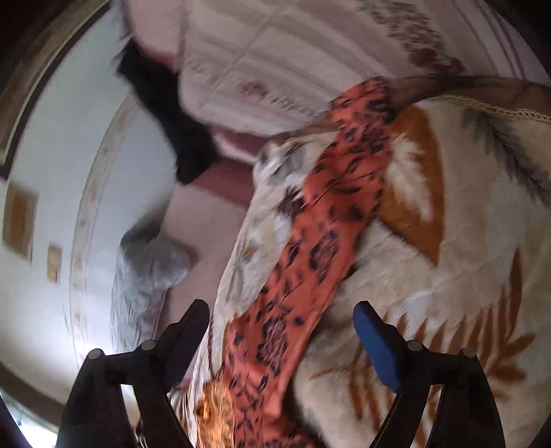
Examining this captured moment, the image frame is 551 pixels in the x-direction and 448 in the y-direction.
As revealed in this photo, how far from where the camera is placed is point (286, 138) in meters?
0.391

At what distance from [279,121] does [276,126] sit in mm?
31

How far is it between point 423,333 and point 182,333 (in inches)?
5.74

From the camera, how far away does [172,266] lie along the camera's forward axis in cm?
49.3

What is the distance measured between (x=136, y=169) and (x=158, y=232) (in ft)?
1.090

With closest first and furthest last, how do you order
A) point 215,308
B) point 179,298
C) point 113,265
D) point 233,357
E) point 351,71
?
1. point 351,71
2. point 233,357
3. point 215,308
4. point 179,298
5. point 113,265

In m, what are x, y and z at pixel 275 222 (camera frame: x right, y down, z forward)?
(-0.006, -0.031, 0.324)

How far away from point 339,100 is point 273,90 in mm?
118

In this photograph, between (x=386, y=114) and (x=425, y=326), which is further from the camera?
(x=386, y=114)

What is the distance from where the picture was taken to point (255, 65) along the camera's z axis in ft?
0.730

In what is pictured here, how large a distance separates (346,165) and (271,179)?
7.33 inches

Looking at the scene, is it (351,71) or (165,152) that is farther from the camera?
(165,152)

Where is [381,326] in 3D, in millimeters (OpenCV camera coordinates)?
(45, 36, 80)

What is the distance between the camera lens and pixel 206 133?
48.9cm

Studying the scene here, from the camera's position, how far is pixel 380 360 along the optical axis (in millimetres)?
71

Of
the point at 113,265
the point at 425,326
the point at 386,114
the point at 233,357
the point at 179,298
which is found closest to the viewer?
the point at 425,326

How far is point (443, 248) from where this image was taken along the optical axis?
116 mm

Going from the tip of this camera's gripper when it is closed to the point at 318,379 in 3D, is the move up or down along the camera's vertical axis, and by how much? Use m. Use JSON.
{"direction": "down", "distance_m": 0.084}

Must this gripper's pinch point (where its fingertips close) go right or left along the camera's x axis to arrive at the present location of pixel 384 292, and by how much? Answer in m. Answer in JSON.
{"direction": "right", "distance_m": 0.083}

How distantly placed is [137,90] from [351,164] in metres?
0.549

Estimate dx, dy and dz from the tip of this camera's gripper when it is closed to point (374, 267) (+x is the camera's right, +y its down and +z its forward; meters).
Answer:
(0.080, -0.016, 0.037)

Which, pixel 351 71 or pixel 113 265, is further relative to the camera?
pixel 113 265

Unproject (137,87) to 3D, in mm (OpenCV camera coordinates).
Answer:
(-359, -394, 335)

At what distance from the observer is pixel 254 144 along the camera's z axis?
0.528 metres

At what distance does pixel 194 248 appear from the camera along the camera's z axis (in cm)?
53.0

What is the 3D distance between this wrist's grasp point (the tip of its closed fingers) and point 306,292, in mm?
90

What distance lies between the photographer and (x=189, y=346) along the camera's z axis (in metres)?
0.082
